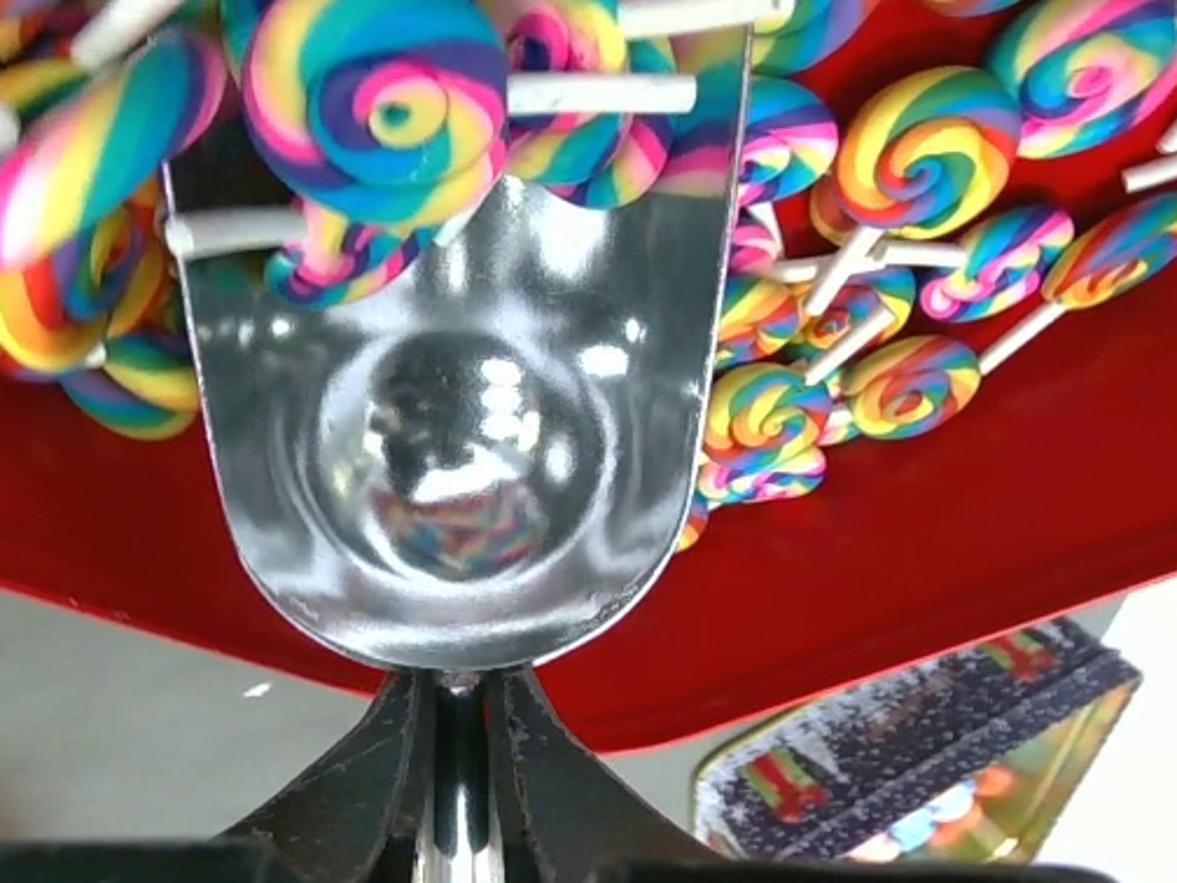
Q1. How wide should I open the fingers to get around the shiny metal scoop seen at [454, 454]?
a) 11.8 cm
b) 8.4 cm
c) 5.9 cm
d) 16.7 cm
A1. c

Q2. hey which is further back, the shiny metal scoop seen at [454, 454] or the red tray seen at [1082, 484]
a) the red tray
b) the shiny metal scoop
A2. a

